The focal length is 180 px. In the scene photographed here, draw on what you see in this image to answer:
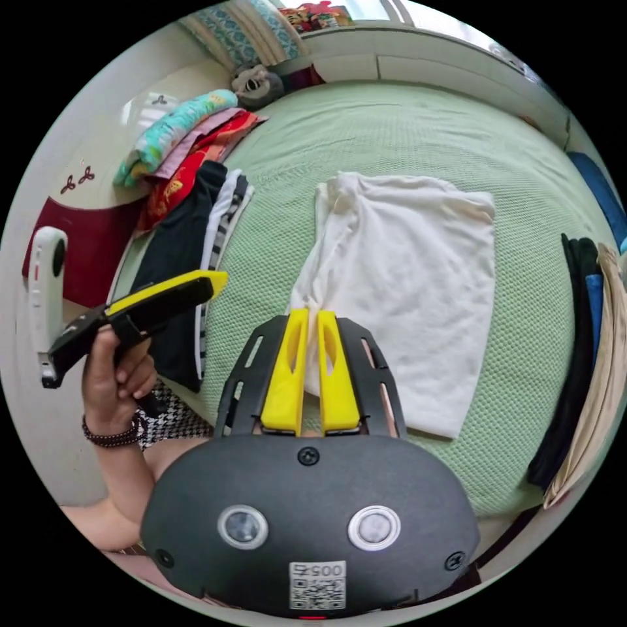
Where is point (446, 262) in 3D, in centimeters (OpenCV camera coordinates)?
(15.8, -6.6, 18.2)

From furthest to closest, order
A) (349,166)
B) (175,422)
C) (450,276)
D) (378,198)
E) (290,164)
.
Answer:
(175,422) → (290,164) → (349,166) → (378,198) → (450,276)

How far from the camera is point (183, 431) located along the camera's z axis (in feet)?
1.82

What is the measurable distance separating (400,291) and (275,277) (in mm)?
164

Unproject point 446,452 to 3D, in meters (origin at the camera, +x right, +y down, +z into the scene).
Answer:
(0.147, 0.151, 0.138)

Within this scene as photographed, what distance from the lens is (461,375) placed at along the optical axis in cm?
15.4

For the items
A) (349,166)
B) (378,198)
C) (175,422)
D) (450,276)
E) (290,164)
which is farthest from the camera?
(175,422)

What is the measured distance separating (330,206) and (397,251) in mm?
118

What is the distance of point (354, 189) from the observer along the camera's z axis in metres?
0.23

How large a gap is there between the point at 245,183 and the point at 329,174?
0.552 feet

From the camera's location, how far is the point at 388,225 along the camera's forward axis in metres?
0.21

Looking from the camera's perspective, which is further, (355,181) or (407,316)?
(355,181)

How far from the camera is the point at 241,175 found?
0.899 feet

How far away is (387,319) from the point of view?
0.19m

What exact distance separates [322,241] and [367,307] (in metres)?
0.10

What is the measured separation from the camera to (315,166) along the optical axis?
28.0cm

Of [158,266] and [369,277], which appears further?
[158,266]

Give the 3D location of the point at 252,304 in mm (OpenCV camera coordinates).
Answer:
(-91, -20, 254)

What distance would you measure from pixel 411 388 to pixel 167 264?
430 millimetres

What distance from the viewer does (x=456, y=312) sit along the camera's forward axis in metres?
0.17

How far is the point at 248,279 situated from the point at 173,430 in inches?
29.20

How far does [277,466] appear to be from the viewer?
0.04m

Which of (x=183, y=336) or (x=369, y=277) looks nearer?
(x=369, y=277)
